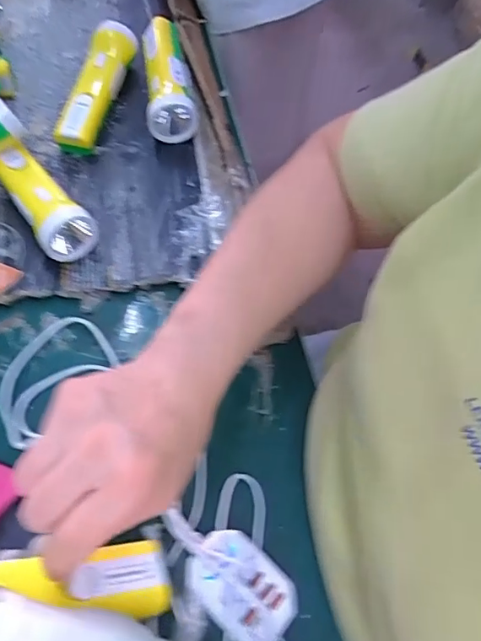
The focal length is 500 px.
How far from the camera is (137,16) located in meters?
0.644

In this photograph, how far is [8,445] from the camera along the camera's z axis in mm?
398

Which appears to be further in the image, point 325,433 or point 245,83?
point 245,83

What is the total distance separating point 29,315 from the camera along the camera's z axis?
45.6 cm

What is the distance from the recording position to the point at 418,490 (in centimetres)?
26.8

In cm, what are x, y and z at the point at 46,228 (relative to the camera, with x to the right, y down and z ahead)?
(-18.4, -8.8, 45.0)

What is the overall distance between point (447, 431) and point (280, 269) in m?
0.144

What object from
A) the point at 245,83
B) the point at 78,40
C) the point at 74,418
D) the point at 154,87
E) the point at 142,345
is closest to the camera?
the point at 74,418

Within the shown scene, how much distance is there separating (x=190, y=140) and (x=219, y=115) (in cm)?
4.3

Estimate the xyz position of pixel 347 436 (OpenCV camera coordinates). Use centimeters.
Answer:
(6.7, 7.4, 33.3)

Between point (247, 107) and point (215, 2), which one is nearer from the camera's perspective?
point (215, 2)

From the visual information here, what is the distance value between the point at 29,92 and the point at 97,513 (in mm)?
539

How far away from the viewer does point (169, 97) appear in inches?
20.46

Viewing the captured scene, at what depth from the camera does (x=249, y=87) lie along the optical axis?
161.3cm

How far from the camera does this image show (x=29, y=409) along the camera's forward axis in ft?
1.359

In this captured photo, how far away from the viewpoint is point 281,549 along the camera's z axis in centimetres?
39.6

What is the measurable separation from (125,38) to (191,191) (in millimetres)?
213

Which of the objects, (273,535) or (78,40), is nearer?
(273,535)

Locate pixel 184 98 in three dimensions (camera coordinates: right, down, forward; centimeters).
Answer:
(-6.2, -23.8, 52.2)

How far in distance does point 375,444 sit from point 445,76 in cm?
22.8

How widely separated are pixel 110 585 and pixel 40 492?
0.264ft

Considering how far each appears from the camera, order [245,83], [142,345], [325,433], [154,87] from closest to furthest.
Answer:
[325,433], [142,345], [154,87], [245,83]

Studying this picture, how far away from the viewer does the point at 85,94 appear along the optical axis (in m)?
0.528
